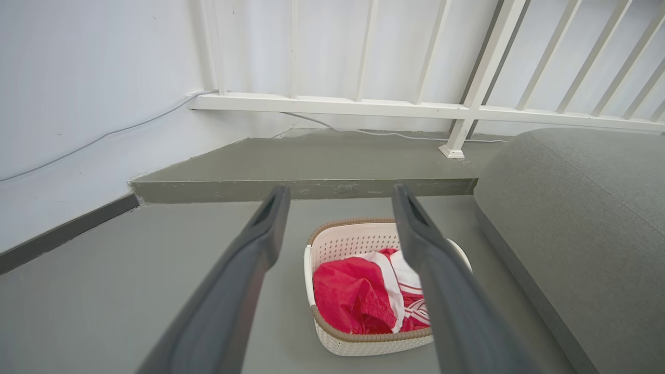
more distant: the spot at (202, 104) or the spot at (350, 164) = the spot at (350, 164)
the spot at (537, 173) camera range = 50.4 centimetres
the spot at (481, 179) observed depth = 66.5 centimetres
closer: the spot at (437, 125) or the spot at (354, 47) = the spot at (354, 47)
